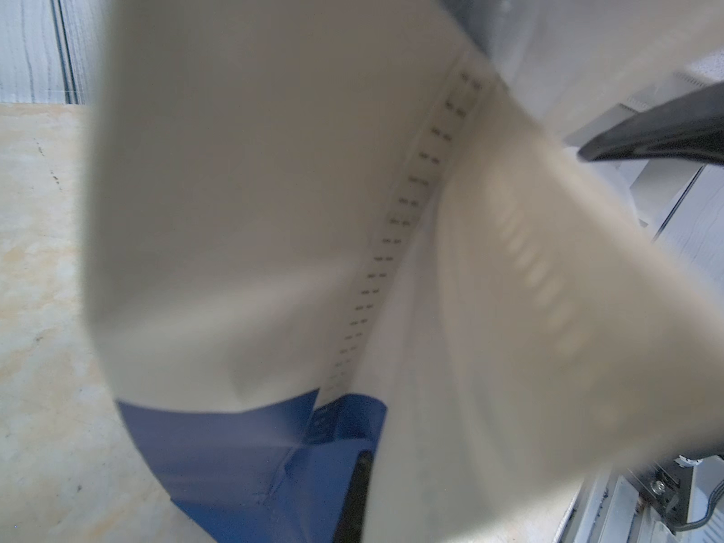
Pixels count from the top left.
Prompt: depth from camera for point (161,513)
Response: I'd say 18.0 cm.

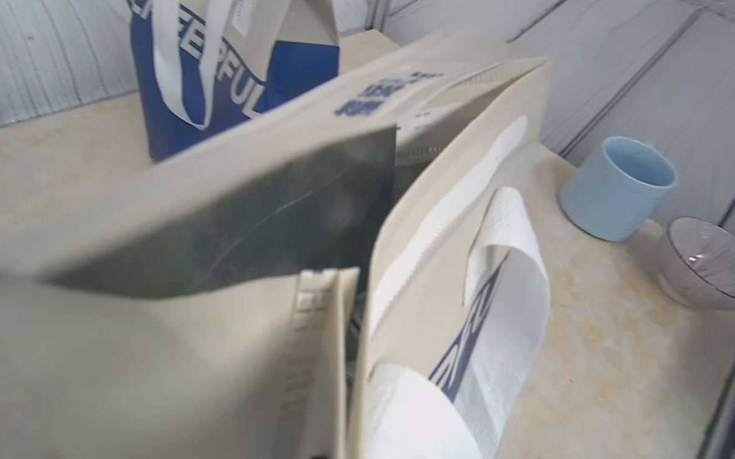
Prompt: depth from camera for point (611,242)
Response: I'd say 56.3 cm.

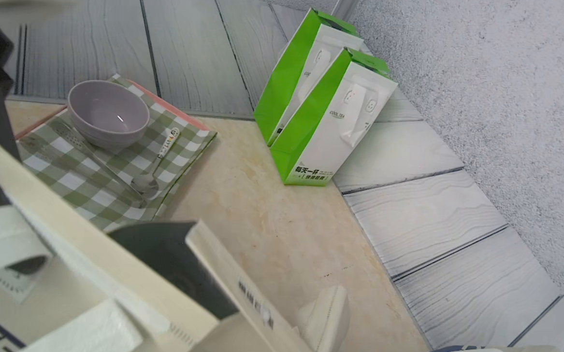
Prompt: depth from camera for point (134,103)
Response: I'd say 58.5 cm.

